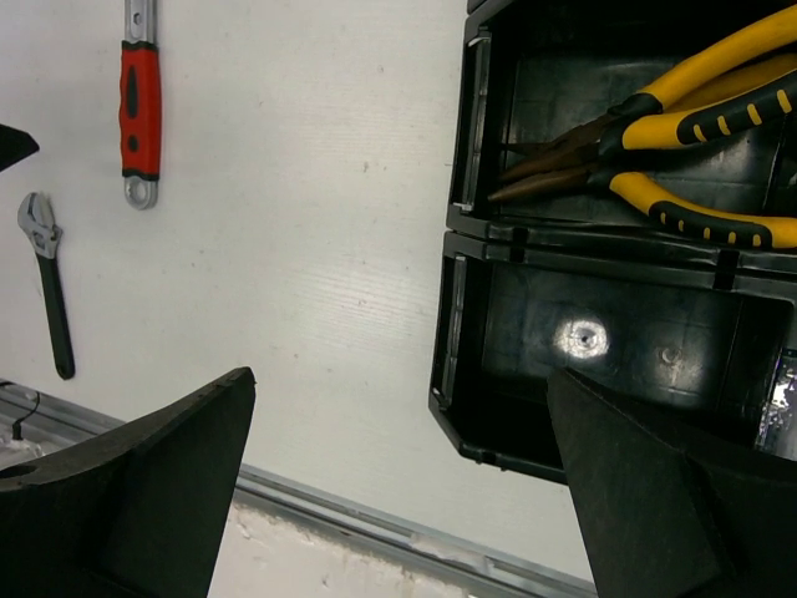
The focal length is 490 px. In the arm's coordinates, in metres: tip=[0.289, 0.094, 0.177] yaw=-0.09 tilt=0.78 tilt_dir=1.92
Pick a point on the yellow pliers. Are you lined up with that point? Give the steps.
Yellow pliers: pixel (726, 106)
Where the gripper would land if lowered vertically: (511, 296)
Offset right in the picture ≈ 0.097 m
Offset up in the picture ≈ 0.091 m
Picture right, in the arm's axes = (cos(yaw), sin(yaw)) = (cos(-0.09), sin(-0.09)) = (0.996, -0.090)
Picture up, in the arm's axes = (-sin(yaw), cos(yaw)) = (0.090, 0.996)
Move = offset right · picture right + offset up · picture up = 0.097 · (0.996, -0.090) + 0.091 · (0.090, 0.996) = (0.105, 0.082) m
Goal = tip + move = (0.289, 0.094) + (0.105, 0.082) = (0.394, 0.176) m
Length of the move = √(0.105² + 0.082²) = 0.133 m
Lined up (within 0.02 m)? 0.133 ≥ 0.02, so no
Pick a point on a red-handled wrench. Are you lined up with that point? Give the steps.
Red-handled wrench: pixel (140, 111)
Where the gripper would land if lowered vertically: (511, 296)
Offset right in the picture ≈ -0.300 m
Offset up in the picture ≈ 0.140 m
Picture right, in the arm's axes = (cos(yaw), sin(yaw)) = (cos(-0.09), sin(-0.09)) = (0.996, -0.090)
Picture up, in the arm's axes = (-sin(yaw), cos(yaw)) = (0.090, 0.996)
Move = offset right · picture right + offset up · picture up = -0.300 · (0.996, -0.090) + 0.140 · (0.090, 0.996) = (-0.286, 0.166) m
Goal = tip + move = (0.289, 0.094) + (-0.286, 0.166) = (0.003, 0.260) m
Length of the move = √((-0.286)² + 0.166²) = 0.331 m
Lined up (within 0.02 m)? 0.331 ≥ 0.02, so no
